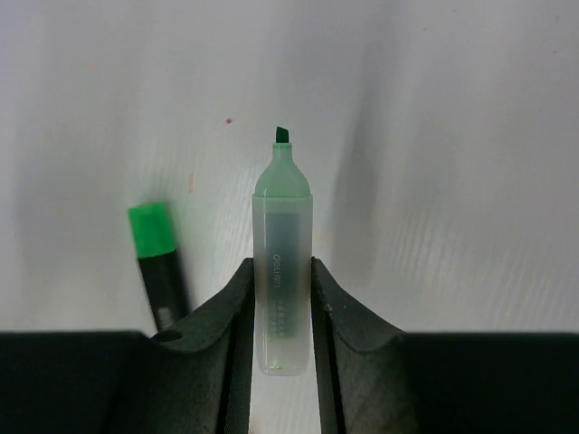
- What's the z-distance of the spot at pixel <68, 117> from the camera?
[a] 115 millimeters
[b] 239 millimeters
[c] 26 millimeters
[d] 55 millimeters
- b
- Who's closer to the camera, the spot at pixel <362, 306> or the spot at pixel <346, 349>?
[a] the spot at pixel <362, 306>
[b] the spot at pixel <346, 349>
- b
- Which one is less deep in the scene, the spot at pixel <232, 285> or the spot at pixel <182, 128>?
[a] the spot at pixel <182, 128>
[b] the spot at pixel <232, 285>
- b
